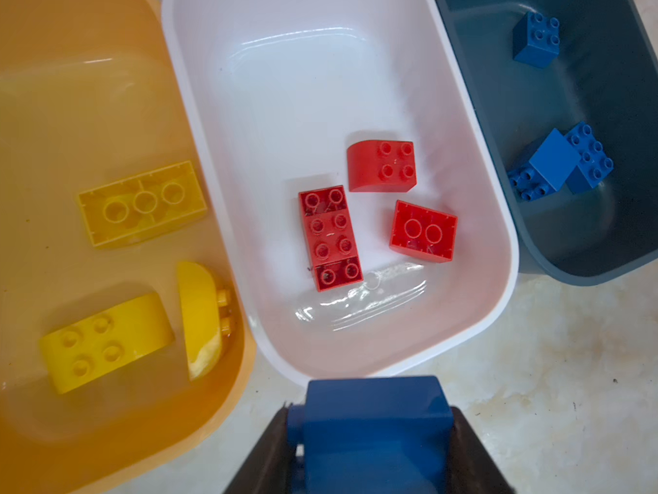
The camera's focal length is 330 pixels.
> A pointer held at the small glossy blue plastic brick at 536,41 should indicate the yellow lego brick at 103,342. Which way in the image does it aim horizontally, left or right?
Left.
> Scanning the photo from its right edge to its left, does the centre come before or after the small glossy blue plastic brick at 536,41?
After.
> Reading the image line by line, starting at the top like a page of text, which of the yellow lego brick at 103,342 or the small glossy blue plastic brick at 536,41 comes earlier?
The small glossy blue plastic brick.
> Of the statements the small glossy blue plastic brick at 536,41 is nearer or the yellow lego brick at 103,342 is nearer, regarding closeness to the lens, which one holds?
The yellow lego brick is nearer.
